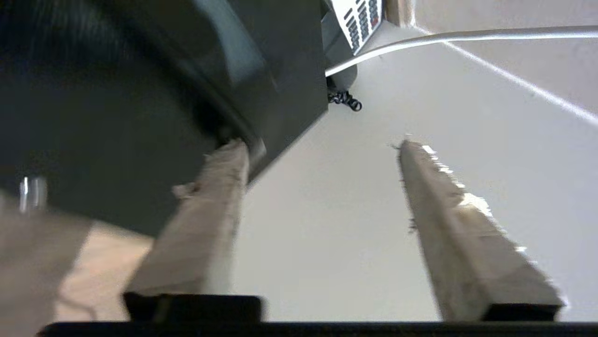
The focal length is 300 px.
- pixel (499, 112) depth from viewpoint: 42.0 centimeters
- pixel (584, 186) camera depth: 37.2 centimeters
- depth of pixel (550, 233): 37.7 centimeters
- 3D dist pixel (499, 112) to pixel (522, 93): 3.7 centimeters
